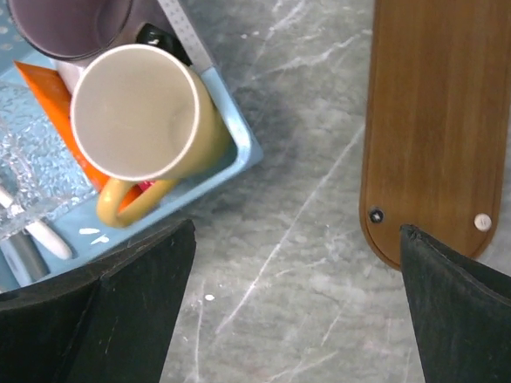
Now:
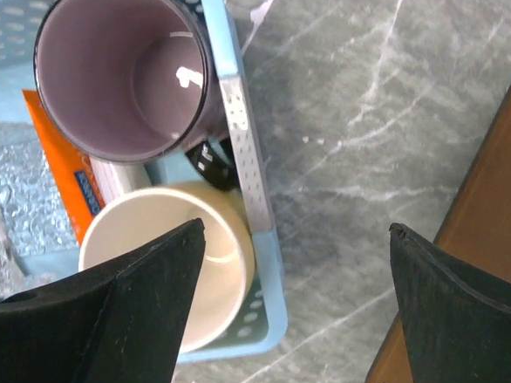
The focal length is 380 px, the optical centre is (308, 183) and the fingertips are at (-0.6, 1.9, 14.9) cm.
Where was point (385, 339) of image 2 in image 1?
[362, 171]
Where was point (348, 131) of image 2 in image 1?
[275, 16]
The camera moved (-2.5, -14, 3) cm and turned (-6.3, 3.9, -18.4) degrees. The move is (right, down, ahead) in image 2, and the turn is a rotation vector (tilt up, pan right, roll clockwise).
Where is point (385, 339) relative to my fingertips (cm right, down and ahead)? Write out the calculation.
Same point in image 1: (362, 171)
Lens distortion: small
Without the rotation = (362, 171) rotated by (6.3, -3.9, 18.4) degrees = (344, 143)
Disparity in y = 143 - 339 = -196 px
Pixels from centre = 143 - 183 = -40 px
Depth = (focal length * move down - pixels from centre * move ahead) / disparity = (380 * (-14) - (-40) * 3) / (-196) = (-5320 - (-120)) / (-196) = -5200 / (-196) = 26.5 cm
Right of the camera = (x - centre x) * depth / focal length = (385 - 308) * 26.5 / 380 = 5.4 cm
Down from the camera = (y - centre y) * depth / focal length = (339 - 183) * 26.5 / 380 = 10.9 cm
From the fingertips = (right, down, depth) - fingertips = (5.4, 10.9, 26.5) - (-0.6, 1.9, 14.9) = (6.0, 9.0, 11.6) cm
Between the fingers? no
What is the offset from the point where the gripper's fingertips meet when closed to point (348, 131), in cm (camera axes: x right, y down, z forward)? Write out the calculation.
Same point in image 1: (275, 16)
Lens distortion: small
Without the rotation = (275, 16) rotated by (6.3, -3.9, 18.4) degrees = (311, -43)
Disparity in y = -43 - 131 = -174 px
Pixels from centre = -43 - 183 = -226 px
Depth = (focal length * move down - pixels from centre * move ahead) / disparity = (380 * (-14) - (-226) * 3) / (-174) = (-5320 - (-678)) / (-174) = -4642 / (-174) = 26.7 cm
Right of the camera = (x - centre x) * depth / focal length = (348 - 308) * 26.7 / 380 = 2.8 cm
Down from the camera = (y - centre y) * depth / focal length = (131 - 183) * 26.7 / 380 = -3.7 cm
From the fingertips = (right, down, depth) - fingertips = (2.8, -3.7, 26.7) - (-0.6, 1.9, 14.9) = (3.4, -5.6, 11.8) cm
Between the fingers? no
